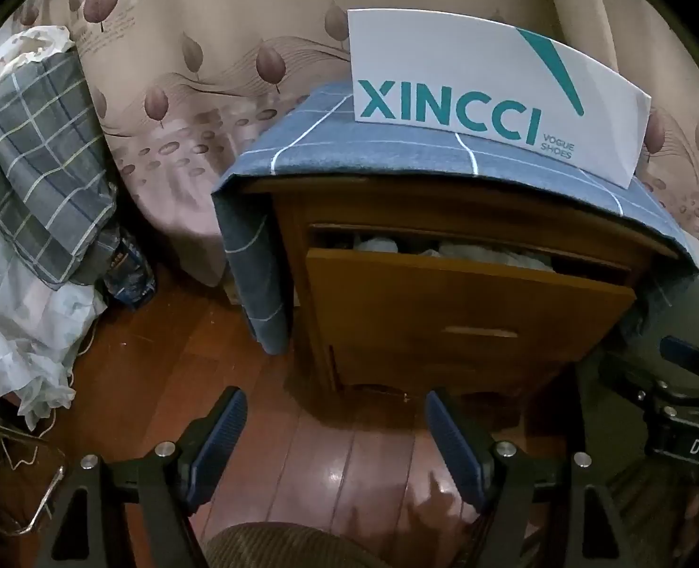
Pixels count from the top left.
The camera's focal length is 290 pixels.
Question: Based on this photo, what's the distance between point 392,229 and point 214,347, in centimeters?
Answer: Straight line: 56.3 cm.

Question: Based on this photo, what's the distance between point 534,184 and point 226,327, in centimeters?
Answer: Straight line: 69.8 cm.

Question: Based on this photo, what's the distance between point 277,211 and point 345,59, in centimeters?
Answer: Straight line: 43.1 cm.

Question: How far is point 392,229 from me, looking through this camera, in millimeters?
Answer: Roughly 257 mm from the viewpoint.

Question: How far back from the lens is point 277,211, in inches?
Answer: 10.2 in.

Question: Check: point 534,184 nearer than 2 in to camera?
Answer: no

